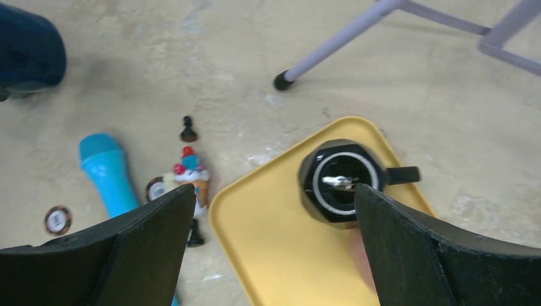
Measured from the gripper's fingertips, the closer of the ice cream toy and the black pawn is the ice cream toy.
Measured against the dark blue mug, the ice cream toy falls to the right in the image.
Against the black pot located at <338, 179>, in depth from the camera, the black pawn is farther.
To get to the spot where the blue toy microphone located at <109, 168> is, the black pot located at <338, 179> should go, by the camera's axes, 24.5 cm left, 0.3 cm up and 11.8 cm forward.
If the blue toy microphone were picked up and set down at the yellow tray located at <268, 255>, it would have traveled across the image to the right.
